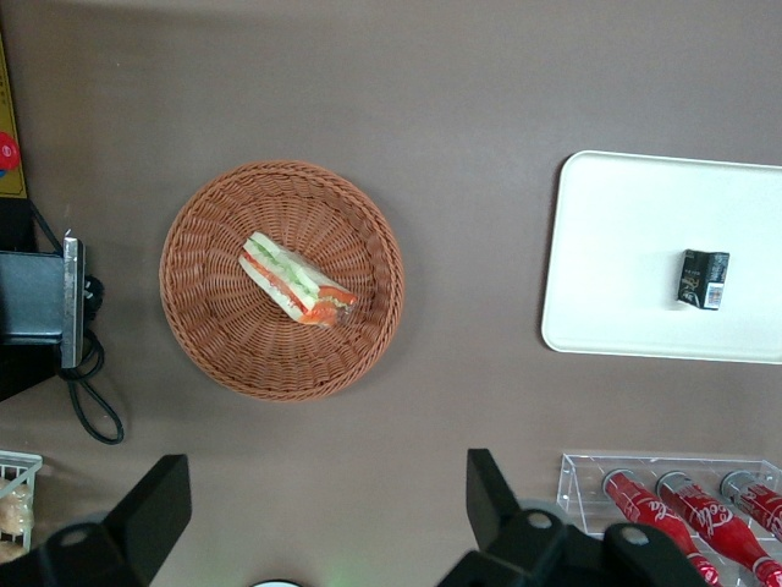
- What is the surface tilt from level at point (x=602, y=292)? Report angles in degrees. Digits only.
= 1
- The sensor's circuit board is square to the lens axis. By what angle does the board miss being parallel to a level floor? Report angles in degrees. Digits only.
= 8
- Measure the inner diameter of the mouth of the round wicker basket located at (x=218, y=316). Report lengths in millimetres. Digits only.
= 275
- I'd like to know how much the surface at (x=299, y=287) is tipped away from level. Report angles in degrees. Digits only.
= 31
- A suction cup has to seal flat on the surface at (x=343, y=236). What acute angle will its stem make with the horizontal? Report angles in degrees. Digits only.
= 82
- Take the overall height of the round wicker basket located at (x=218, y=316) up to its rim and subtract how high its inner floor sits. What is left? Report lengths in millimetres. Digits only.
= 52
